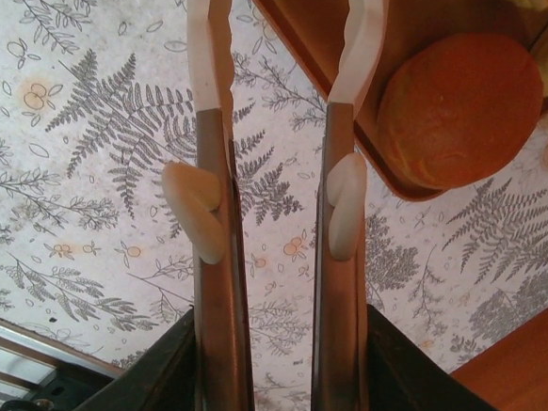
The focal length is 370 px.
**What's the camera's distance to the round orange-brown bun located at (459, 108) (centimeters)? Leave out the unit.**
18.7

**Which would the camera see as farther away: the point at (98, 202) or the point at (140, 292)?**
point at (140, 292)

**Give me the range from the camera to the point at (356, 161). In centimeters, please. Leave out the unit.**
7.5

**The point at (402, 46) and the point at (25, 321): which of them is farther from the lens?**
point at (25, 321)

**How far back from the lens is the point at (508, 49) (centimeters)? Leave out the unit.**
19.0

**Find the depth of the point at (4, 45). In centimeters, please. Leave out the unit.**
16.6

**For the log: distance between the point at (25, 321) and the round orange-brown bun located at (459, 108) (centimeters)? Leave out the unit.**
30.0

